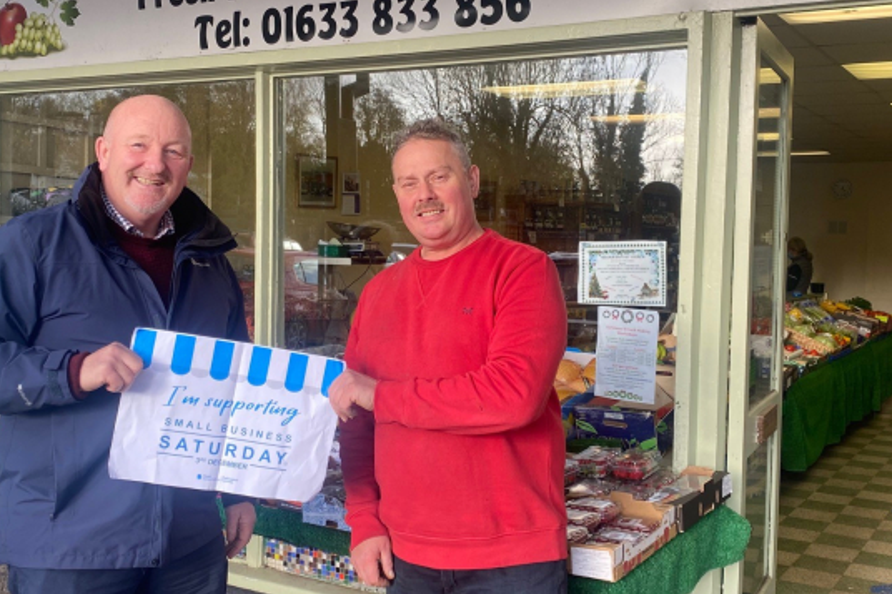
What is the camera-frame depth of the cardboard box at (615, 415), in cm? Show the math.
Edges: (572, 413), (674, 422)
Actual size across the line of sight ≈ 37.0 cm
Apparent size = √((674 - 572)² + (422 - 413)²) = 102 px
Focal length ≈ 980 px
Distance = focal length · actual size / apparent size = 980 · 37.0 / 102 = 355.5 cm
